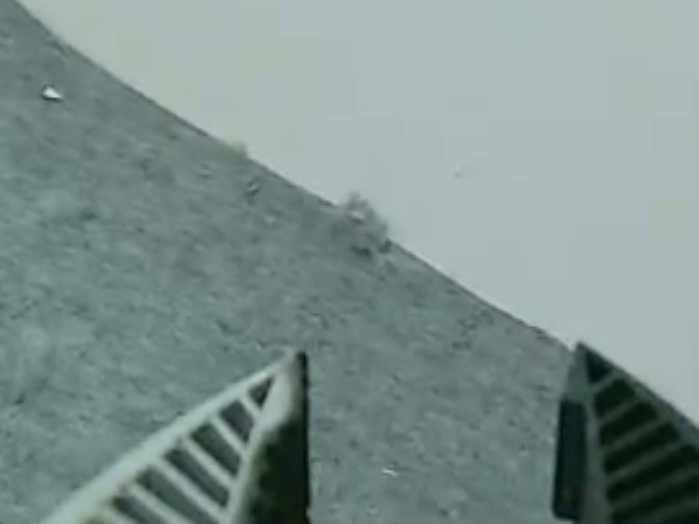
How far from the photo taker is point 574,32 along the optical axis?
0.473 metres

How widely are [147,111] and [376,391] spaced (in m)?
0.203

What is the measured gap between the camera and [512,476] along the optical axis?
1.397 ft

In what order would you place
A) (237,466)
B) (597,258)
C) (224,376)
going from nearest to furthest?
(237,466) → (224,376) → (597,258)

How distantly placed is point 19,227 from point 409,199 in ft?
0.571

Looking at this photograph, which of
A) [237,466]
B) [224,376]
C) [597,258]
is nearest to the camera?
[237,466]

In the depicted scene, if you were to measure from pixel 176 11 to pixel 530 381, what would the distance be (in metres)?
0.243

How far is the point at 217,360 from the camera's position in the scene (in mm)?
422

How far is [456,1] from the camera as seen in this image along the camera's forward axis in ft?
1.612

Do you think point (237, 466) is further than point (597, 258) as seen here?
No

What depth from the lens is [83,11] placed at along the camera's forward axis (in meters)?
0.579

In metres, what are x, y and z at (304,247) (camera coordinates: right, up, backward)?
(-0.020, 0.006, -0.511)

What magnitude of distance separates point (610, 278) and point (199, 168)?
0.633ft

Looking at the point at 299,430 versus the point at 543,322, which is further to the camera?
the point at 543,322

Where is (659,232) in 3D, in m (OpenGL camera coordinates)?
(0.132, 0.012, -0.485)

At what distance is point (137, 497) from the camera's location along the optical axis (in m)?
0.109

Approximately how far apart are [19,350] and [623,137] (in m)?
0.252

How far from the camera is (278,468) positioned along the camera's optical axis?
119 mm

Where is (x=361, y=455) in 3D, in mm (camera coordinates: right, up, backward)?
(4, -67, -405)

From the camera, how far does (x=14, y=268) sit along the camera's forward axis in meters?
0.426

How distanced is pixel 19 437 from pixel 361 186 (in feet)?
0.750

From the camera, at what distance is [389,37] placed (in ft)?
1.676

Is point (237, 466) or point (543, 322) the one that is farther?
point (543, 322)
